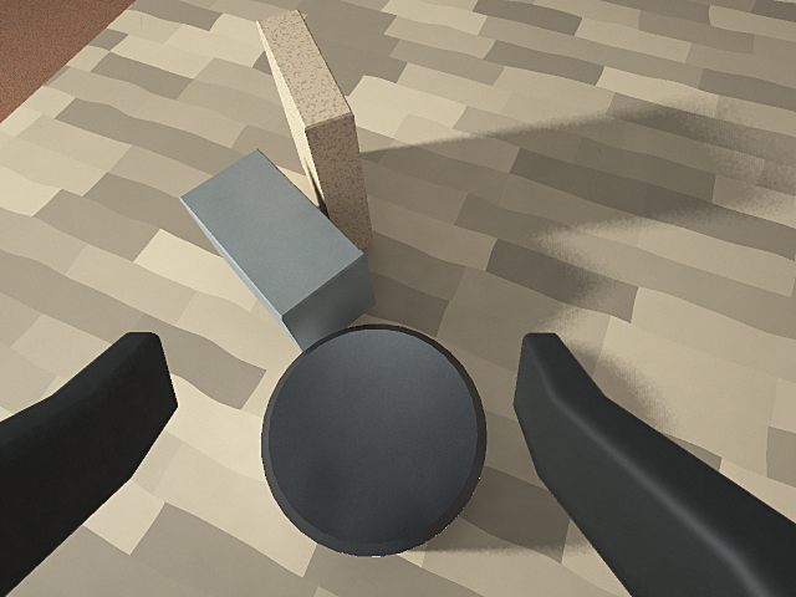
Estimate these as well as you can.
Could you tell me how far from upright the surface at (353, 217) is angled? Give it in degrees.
approximately 0 degrees
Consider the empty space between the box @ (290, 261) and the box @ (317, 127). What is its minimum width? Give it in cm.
approximately 0.4 cm
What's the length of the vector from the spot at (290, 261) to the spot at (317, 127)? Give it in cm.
approximately 5.3 cm
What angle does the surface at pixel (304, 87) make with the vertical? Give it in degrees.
approximately 90 degrees
